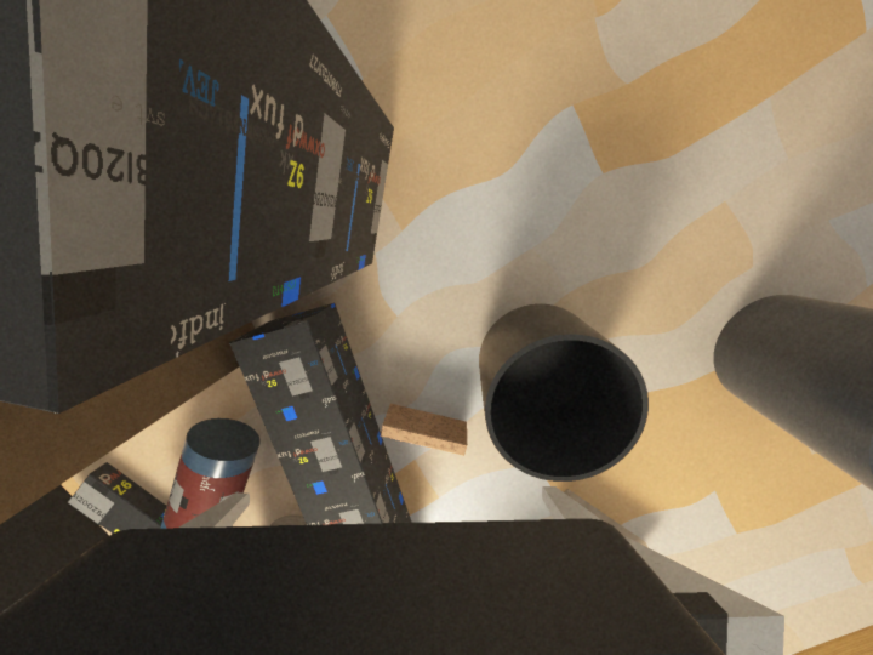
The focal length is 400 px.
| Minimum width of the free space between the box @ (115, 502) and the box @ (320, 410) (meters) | 0.144 |
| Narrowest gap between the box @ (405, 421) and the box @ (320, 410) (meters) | 0.011 |
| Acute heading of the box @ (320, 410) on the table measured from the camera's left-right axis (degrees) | 74 |
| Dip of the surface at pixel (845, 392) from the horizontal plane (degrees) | 88 |
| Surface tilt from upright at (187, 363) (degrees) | 0 |
